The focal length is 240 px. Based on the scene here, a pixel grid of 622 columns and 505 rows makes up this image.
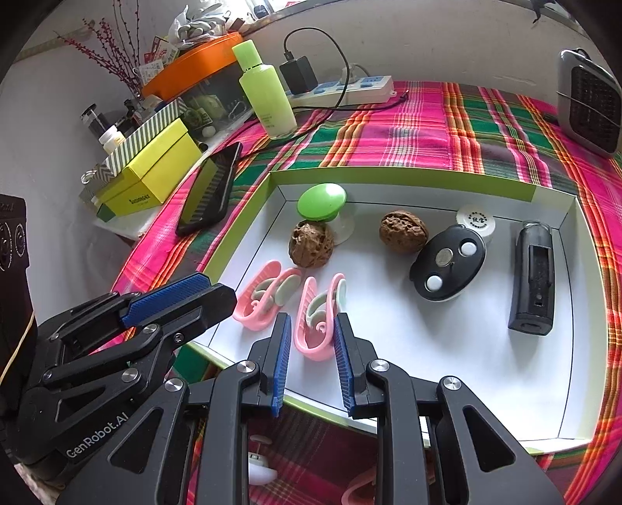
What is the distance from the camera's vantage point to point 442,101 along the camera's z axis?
24.1 cm

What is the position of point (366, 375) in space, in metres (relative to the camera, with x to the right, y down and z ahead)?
(0.020, 0.040, 0.075)

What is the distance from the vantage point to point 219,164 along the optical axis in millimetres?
297

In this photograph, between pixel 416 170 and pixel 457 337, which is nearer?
pixel 457 337

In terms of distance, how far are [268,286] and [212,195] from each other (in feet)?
0.546

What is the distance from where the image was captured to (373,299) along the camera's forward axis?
13.4cm

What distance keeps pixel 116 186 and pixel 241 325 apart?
0.403 m

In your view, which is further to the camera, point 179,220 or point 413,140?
point 179,220

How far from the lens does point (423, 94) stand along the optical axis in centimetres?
26.6

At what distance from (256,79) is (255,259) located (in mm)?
235

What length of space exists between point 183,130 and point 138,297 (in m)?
0.388

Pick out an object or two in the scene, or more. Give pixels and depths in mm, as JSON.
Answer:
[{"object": "white tray", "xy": [446, 350], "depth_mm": 103}]

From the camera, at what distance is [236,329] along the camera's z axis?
15.5 cm

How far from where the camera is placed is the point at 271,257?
18.0 cm

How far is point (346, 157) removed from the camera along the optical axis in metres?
0.221

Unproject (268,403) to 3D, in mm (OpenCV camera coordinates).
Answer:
(-13, 45, 65)

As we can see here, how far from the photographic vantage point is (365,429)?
0.070m

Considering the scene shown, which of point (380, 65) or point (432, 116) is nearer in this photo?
point (432, 116)
